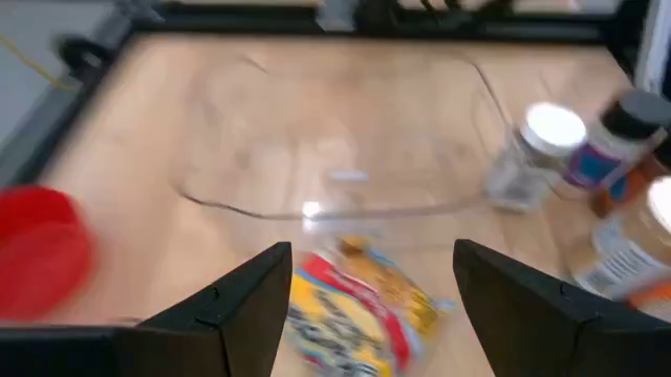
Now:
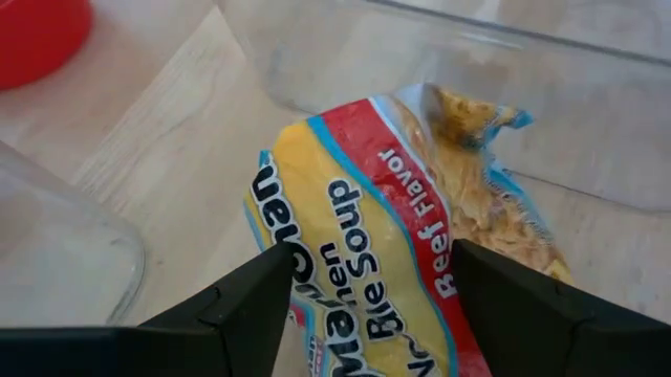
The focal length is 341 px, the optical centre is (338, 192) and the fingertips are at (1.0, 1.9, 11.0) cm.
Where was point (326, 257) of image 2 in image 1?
[323, 322]
